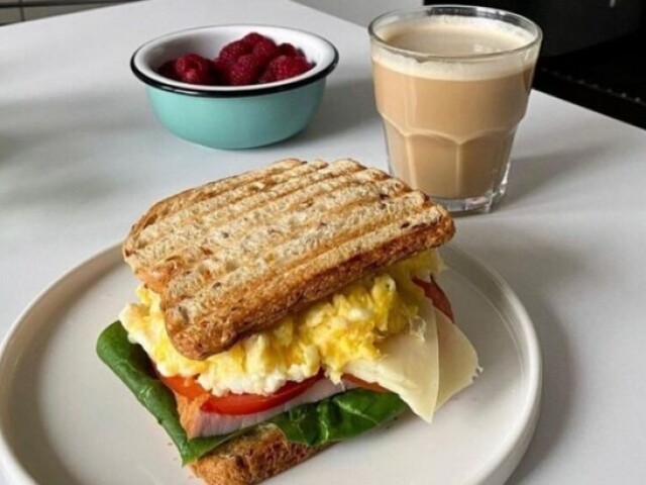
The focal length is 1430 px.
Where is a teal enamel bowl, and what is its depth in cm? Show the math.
Position in the image: (233, 102)
Edges: (134, 74), (322, 90)
Size in the image = √((322 - 134)² + (90 - 74)²) = 189 px
Real size ≈ 9.7 cm
Depth = focal length · real size / size in the image = 1430 · 9.7 / 189 = 73.4 cm
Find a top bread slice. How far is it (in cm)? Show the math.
Position in the image: (275, 244)
Edges: (141, 280), (441, 207)
Size in the image = √((441 - 141)² + (280 - 207)²) = 309 px
Real size ≈ 11.7 cm
Depth = focal length · real size / size in the image = 1430 · 11.7 / 309 = 54.1 cm
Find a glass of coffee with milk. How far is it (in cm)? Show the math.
Position in the image: (453, 98)
Edges: (451, 5), (455, 213)
Size in the image = √((455 - 451)² + (213 - 5)²) = 208 px
Real size ≈ 9.9 cm
Depth = focal length · real size / size in the image = 1430 · 9.9 / 208 = 68.1 cm
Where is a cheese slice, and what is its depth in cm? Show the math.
Position in the image: (423, 365)
Edges: (344, 371), (474, 350)
Size in the image = √((474 - 344)² + (371 - 350)²) = 132 px
Real size ≈ 4.8 cm
Depth = focal length · real size / size in the image = 1430 · 4.8 / 132 = 52.0 cm
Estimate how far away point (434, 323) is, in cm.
53.9
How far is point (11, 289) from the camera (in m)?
0.613
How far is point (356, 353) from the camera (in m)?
0.511
